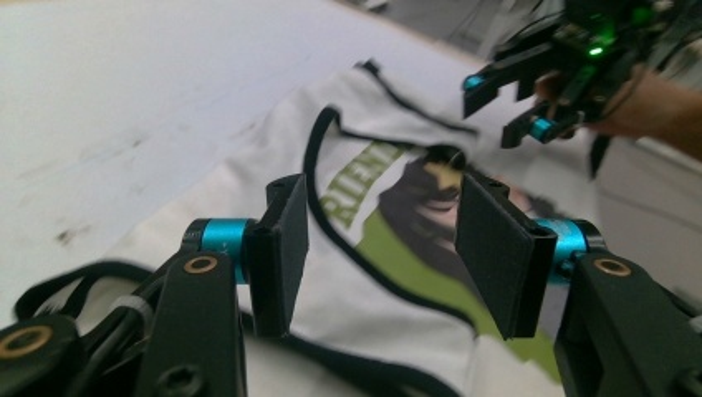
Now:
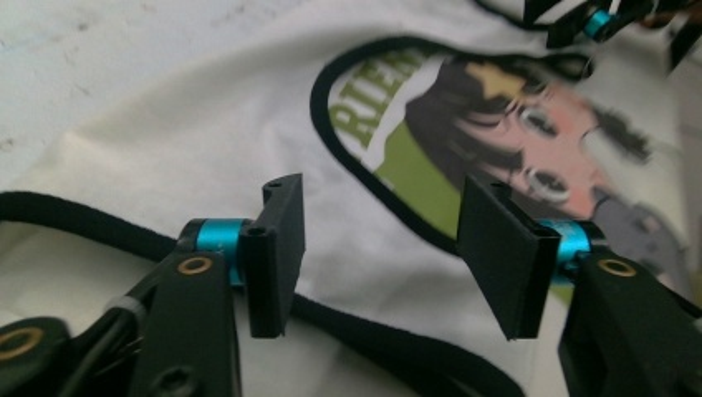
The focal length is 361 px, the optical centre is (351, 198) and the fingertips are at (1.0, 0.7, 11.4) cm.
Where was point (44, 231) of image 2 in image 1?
[120, 285]
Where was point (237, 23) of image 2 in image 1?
[248, 137]
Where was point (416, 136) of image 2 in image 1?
[387, 220]
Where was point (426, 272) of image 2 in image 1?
[395, 319]
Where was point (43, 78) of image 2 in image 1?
[109, 182]
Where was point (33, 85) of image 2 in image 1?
[103, 187]
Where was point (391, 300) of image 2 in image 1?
[368, 339]
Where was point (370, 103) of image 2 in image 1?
[351, 194]
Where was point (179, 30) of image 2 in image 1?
[206, 143]
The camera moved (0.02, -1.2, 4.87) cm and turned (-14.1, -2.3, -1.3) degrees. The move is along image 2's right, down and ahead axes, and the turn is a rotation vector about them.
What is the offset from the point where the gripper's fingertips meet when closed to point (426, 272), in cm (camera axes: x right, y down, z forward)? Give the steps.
Match in image 1: (395, 319)
Lens distortion: small
With the camera's turn undone = (395, 319) rotated by (14.1, 2.3, 1.3) degrees = (406, 227)
Shift in y = 227 - 272 = -45 px
Pixels from centre = 227 - 198 = 29 px
Depth = (focal length * move down - pixels from centre * move ahead) / shift = (361 * (-1.2) - 29 * 4.87) / (-45) = (-433.2 - 141.23) / (-45) = -574.43 / (-45) = 12.8 cm
Right of the camera = (x - centre x) * depth / focal length = (426 - 351) * 12.8 / 361 = 2.7 cm
Down from the camera = (y - centre y) * depth / focal length = (272 - 198) * 12.8 / 361 = 2.6 cm
From the fingertips = (right, down, depth) - fingertips = (2.7, 2.6, 12.8) - (1.0, 0.7, 11.4) = (1.7, 1.9, 1.4) cm
Between the fingers? no
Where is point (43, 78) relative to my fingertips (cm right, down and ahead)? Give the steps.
Match in image 1: (109, 182)
Lens distortion: small
With the camera's turn undone = (109, 182) rotated by (14.1, 2.3, 1.3) degrees = (121, 86)
Shift in x = 121 - 43 = 78 px
Pixels from centre = 121 - 351 = -230 px
Depth = (focal length * move right - pixels from centre * move ahead) / shift = (361 * 0.02 - (-230) * 4.87) / 78 = (7.22 - (-1120.1)) / 78 = 1127.32 / 78 = 14.5 cm
Right of the camera: about -12.5 cm
Down from the camera: about -4.9 cm
From the fingertips = (right, down, depth) - fingertips = (-12.5, -4.9, 14.5) - (1.0, 0.7, 11.4) = (-13.5, -5.6, 3.1) cm
Between the fingers? no
